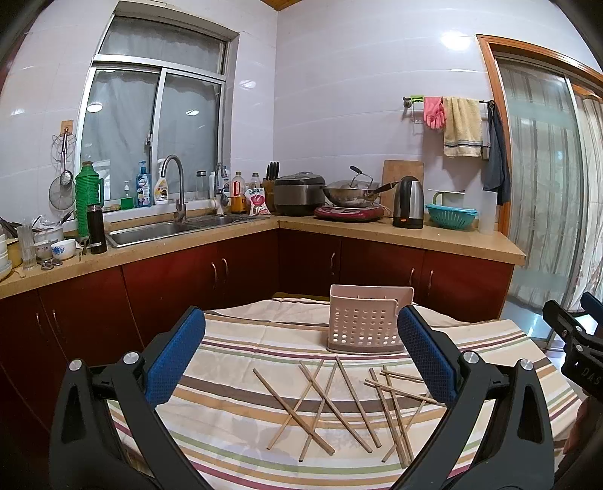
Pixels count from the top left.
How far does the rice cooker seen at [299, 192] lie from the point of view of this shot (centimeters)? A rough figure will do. 126
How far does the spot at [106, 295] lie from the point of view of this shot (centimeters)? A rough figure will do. 54
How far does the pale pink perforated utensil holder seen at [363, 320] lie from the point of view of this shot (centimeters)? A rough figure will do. 45
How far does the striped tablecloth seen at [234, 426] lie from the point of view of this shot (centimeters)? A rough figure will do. 28
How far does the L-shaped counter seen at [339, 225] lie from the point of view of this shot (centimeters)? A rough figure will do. 101
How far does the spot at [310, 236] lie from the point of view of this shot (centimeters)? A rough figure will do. 109
